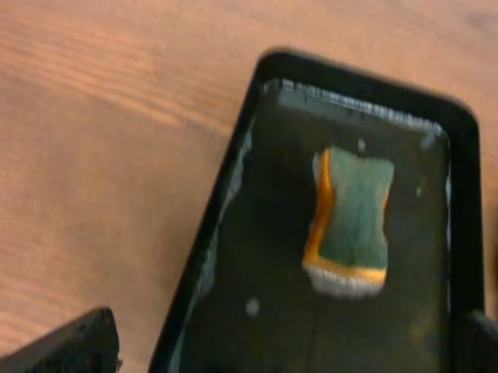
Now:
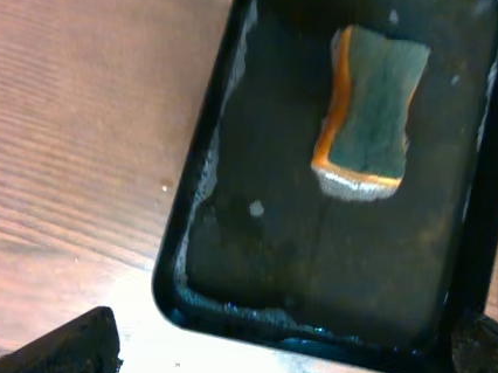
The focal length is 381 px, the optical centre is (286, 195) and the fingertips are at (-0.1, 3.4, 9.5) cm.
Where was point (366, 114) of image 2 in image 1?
[349, 214]
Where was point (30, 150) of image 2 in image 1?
[38, 253]
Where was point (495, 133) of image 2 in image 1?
[460, 233]
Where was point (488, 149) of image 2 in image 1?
[457, 246]
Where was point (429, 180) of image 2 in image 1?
[411, 278]
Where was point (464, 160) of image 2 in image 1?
[439, 258]
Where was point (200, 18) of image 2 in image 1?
[203, 148]
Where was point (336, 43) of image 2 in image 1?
[316, 163]
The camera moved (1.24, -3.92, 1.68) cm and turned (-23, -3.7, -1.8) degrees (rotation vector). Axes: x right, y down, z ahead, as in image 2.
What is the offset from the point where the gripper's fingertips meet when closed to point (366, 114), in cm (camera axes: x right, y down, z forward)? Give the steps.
Match in image 1: (349, 214)
Lens distortion: small
Without the rotation = (349, 214) rotated by (23, 3.7, 1.8) degrees = (382, 57)
Parallax in y = 57 - 114 = -57 px
Pixels from centre = 57 - 195 = -138 px
Depth = (focal length * move down - pixels from centre * move ahead) / parallax = (381 * (-3.92) - (-138) * 1.68) / (-57) = (-1493.52 - (-231.84)) / (-57) = -1261.68 / (-57) = 22.1 cm
Right of the camera = (x - centre x) * depth / focal length = (366 - 286) * 22.1 / 381 = 4.6 cm
Down from the camera = (y - centre y) * depth / focal length = (114 - 195) * 22.1 / 381 = -4.7 cm
From the fingertips = (right, down, depth) - fingertips = (4.6, -4.7, 22.1) - (-0.1, 3.4, 9.5) = (4.7, -8.1, 12.6) cm
Would the fingertips close on that exact spot? no
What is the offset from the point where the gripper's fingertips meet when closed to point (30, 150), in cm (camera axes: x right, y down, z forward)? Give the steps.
Match in image 1: (38, 253)
Lens distortion: small
Without the rotation = (38, 253) rotated by (23, 3.7, 1.8) degrees = (67, 91)
Parallax in y = 91 - 150 = -59 px
Pixels from centre = 91 - 195 = -104 px
Depth = (focal length * move down - pixels from centre * move ahead) / parallax = (381 * (-3.92) - (-104) * 1.68) / (-59) = (-1493.52 - (-174.72)) / (-59) = -1318.8 / (-59) = 22.4 cm
Right of the camera ≈ -15.2 cm
Down from the camera ≈ -2.7 cm
From the fingertips = (right, down, depth) - fingertips = (-15.2, -2.7, 22.4) - (-0.1, 3.4, 9.5) = (-15.1, -6.1, 12.9) cm
Would the fingertips close on that exact spot? no
